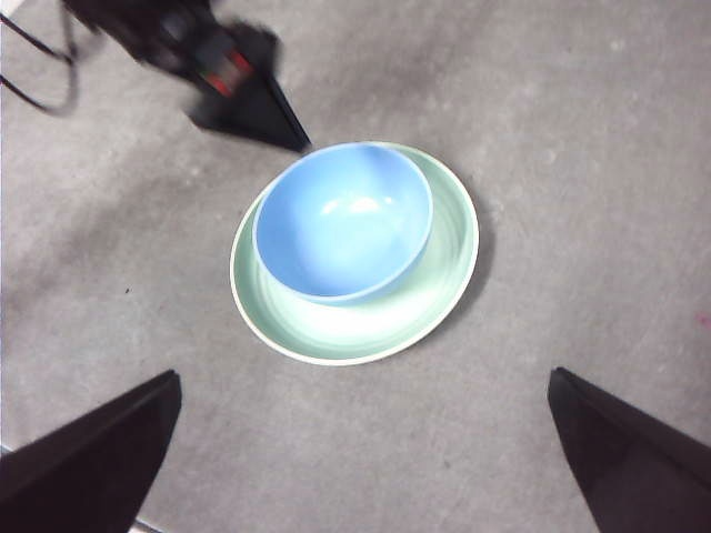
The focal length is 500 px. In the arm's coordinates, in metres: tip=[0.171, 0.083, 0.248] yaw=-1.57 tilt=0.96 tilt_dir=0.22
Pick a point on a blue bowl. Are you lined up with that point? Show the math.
Blue bowl: pixel (344, 219)
Where the gripper would land if it went straight down: (468, 504)
Error right in the picture ≈ -0.083 m
Error up in the picture ≈ 0.223 m
Picture right, in the arm's axes = (cos(yaw), sin(yaw)) = (cos(-1.57), sin(-1.57)) = (0.001, -1.000)
Picture up, in the arm's axes = (-sin(yaw), cos(yaw)) = (1.000, 0.001)
Move = error right × picture right + error up × picture up = -0.083 × (0.001, -1.000) + 0.223 × (1.000, 0.001) = (0.223, 0.083) m
Target = tip + move = (0.171, 0.083) + (0.223, 0.083) = (0.394, 0.166) m
Length of the move = √(0.223² + 0.083²) = 0.238 m
Lined up (within 0.02 m)? 0.238 ≥ 0.02, so no
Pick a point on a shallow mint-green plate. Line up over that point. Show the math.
Shallow mint-green plate: pixel (317, 333)
Where the gripper would land if it went straight down: (468, 504)
Error right in the picture ≈ -0.104 m
Error up in the picture ≈ 0.120 m
Picture right, in the arm's axes = (cos(yaw), sin(yaw)) = (cos(-1.57), sin(-1.57)) = (0.001, -1.000)
Picture up, in the arm's axes = (-sin(yaw), cos(yaw)) = (1.000, 0.001)
Move = error right × picture right + error up × picture up = -0.104 × (0.001, -1.000) + 0.120 × (1.000, 0.001) = (0.120, 0.104) m
Target = tip + move = (0.171, 0.083) + (0.120, 0.104) = (0.291, 0.187) m
Length of the move = √(0.120² + 0.104²) = 0.159 m
Lined up already (within 0.02 m)? 0.159 ≥ 0.02, so no
